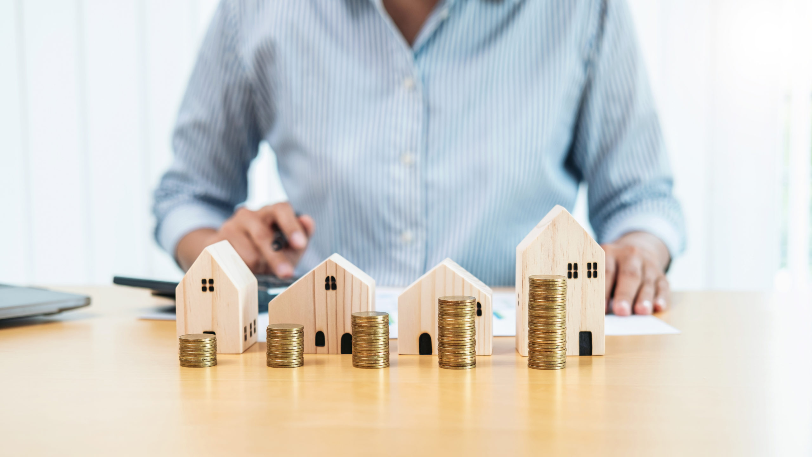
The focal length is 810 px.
1. Which is greater in size, the stack of gold coins @ (546, 321) or the small wooden house model @ (579, 273)?
the small wooden house model
2. Grasp planning: width of the small wooden house model @ (579, 273)?
approximately 0.049 meters
3. open gripper how much for the stack of gold coins @ (546, 321)?
approximately 0.020 meters
